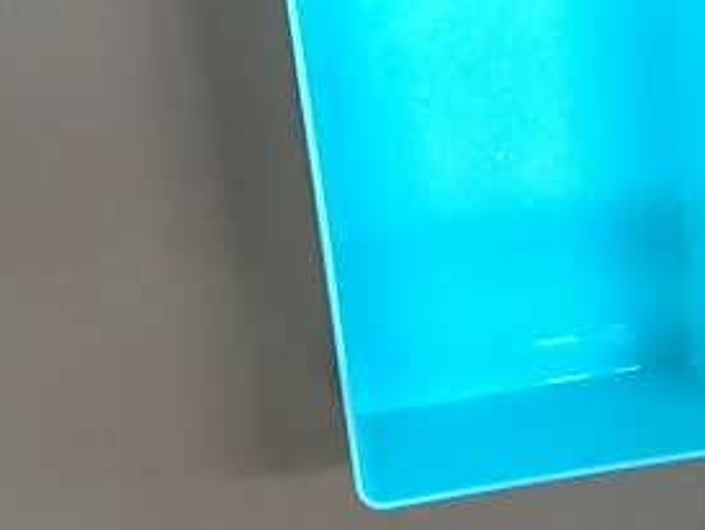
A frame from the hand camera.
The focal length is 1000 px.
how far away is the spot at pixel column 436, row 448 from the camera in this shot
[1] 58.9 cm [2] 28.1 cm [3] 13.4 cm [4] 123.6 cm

[1]

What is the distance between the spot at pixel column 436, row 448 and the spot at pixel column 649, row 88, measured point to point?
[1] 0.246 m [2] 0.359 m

[1]

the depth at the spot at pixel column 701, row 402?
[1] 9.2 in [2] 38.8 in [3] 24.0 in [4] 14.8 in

[3]

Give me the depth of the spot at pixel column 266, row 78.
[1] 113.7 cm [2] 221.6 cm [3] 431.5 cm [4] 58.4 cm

[4]

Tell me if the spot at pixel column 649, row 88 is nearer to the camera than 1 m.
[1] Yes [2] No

[1]

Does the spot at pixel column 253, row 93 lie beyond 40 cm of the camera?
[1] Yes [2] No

[1]

